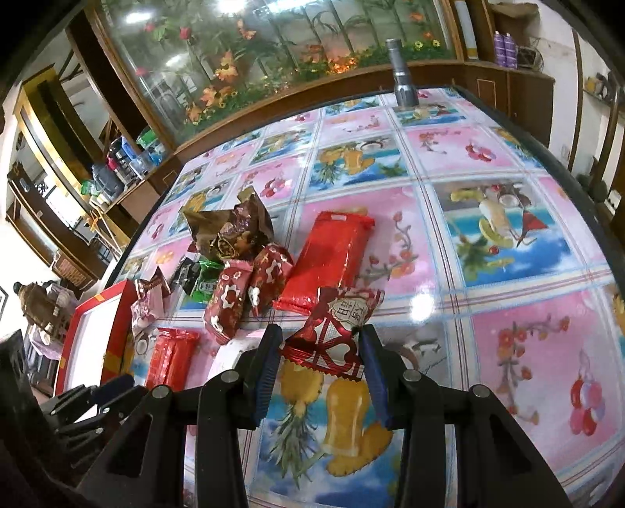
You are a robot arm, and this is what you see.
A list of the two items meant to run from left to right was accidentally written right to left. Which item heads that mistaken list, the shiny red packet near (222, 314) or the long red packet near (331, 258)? the long red packet
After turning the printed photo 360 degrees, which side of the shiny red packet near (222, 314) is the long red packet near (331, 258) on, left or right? right
